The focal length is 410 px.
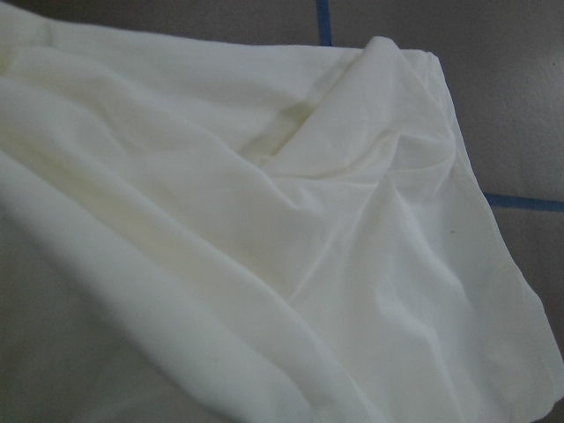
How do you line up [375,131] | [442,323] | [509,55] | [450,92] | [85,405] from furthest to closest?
[509,55] > [450,92] > [442,323] > [375,131] > [85,405]

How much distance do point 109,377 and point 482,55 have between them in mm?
373

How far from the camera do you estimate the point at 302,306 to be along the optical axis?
206 mm

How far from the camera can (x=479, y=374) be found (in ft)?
0.907

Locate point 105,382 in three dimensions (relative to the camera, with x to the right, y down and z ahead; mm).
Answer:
(-66, 63, 151)

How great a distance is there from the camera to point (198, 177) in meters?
0.181

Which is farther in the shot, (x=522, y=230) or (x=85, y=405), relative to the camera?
(x=522, y=230)

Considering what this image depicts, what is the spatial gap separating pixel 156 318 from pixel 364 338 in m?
0.123

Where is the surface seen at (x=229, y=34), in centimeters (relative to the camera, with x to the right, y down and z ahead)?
(-2.8, -9.6, 21.9)

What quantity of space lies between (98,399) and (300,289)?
0.099 meters

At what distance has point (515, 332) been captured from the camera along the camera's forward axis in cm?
29.5

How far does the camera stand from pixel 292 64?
216mm

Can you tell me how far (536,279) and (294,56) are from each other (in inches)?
10.84

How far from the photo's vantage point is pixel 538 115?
1.289 ft

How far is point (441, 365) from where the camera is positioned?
0.256m

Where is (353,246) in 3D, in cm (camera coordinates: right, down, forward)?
(4.0, 1.8, 23.1)

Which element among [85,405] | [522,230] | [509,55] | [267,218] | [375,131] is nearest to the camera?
[85,405]

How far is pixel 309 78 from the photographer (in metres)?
0.222

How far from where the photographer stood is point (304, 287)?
207 mm

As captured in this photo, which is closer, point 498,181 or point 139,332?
point 139,332

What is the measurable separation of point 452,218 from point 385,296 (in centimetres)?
8.6

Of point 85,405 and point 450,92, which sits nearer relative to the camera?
point 85,405

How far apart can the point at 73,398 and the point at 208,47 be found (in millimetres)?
156
